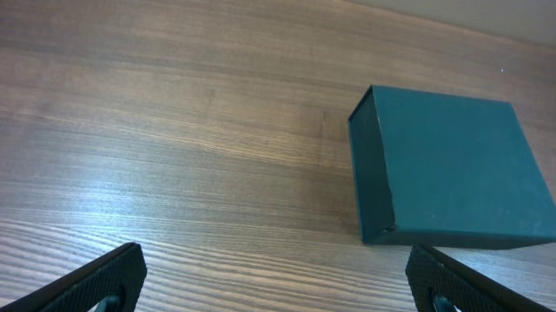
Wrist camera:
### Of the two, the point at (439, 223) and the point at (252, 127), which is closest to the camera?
The point at (439, 223)

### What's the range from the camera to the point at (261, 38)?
About 0.473 meters

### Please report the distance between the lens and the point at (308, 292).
About 0.311 meters

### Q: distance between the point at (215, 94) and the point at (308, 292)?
About 0.288 meters

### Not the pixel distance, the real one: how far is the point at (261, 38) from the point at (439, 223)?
About 0.379 meters

